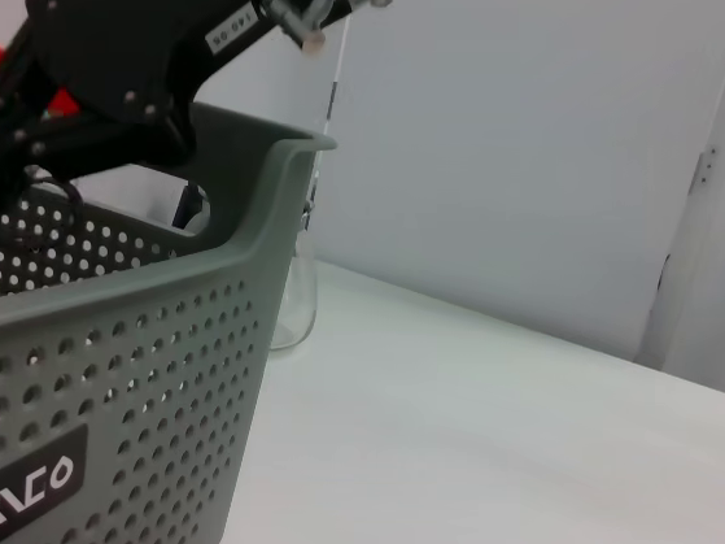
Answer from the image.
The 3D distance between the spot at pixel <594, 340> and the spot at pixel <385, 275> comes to 0.232 meters.
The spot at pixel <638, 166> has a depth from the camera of 0.789 meters.
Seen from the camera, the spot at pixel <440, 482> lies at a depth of 0.457 meters.
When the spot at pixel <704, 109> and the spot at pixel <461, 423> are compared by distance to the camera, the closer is the spot at pixel <461, 423>.
